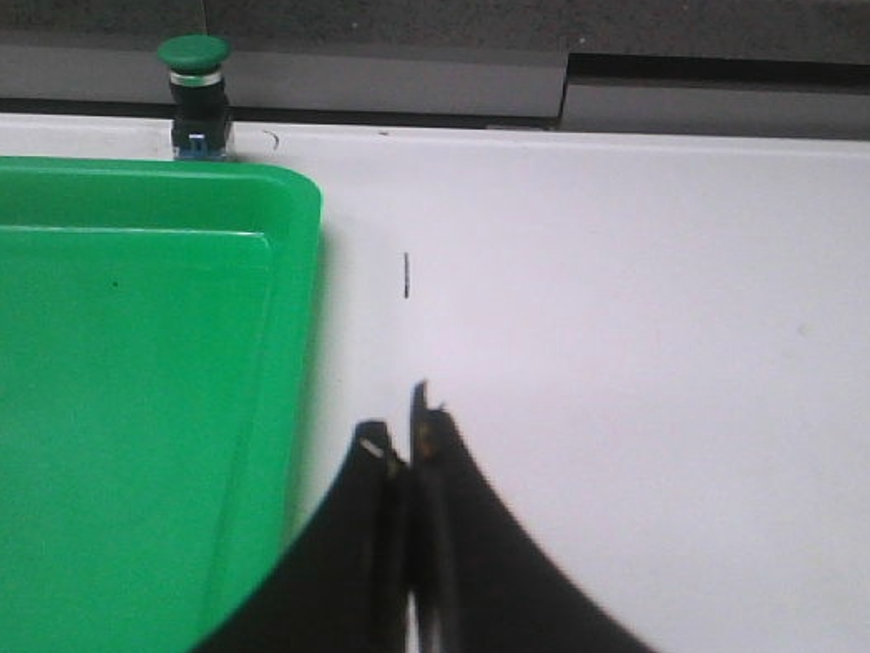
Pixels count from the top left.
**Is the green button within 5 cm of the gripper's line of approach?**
No

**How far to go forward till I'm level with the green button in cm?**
34.3 cm

